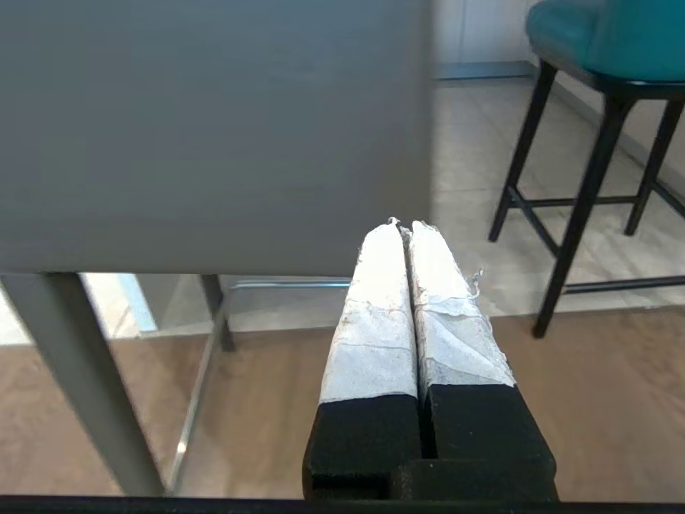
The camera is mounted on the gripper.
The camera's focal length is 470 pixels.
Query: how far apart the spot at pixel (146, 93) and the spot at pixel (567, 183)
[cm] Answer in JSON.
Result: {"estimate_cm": 158.0}
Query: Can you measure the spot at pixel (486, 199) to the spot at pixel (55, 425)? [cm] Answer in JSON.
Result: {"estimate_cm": 131.0}
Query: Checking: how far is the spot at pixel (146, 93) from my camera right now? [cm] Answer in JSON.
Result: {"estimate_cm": 30.3}
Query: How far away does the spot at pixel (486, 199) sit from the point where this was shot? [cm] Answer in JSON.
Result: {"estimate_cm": 152.5}
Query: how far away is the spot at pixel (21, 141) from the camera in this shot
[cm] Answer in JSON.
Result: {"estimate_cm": 33.1}
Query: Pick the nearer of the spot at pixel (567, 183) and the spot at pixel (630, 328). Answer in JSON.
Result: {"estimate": "spot at pixel (630, 328)"}
